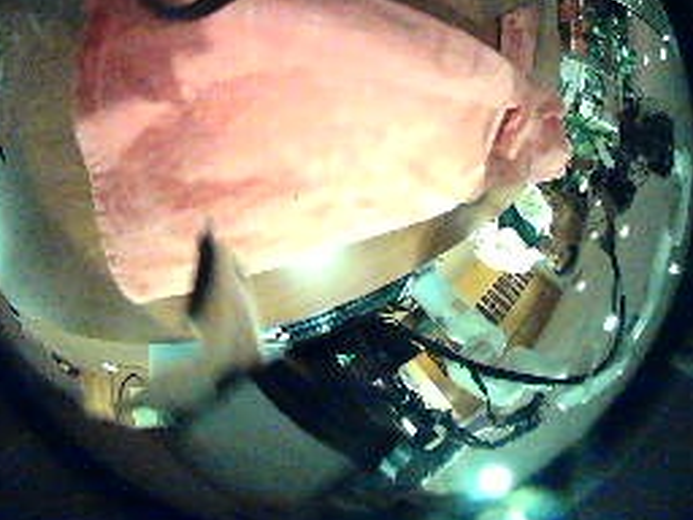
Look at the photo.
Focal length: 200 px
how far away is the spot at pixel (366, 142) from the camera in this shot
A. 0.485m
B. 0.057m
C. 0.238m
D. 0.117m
D. 0.117m
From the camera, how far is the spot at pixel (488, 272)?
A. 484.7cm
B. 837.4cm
A. 484.7cm
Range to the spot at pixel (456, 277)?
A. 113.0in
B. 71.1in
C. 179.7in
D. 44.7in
C. 179.7in
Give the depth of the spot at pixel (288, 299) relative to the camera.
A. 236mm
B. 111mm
A. 236mm
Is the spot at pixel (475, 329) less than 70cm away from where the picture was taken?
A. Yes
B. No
A. Yes
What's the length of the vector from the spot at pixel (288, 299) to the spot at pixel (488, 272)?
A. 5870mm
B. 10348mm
A. 5870mm
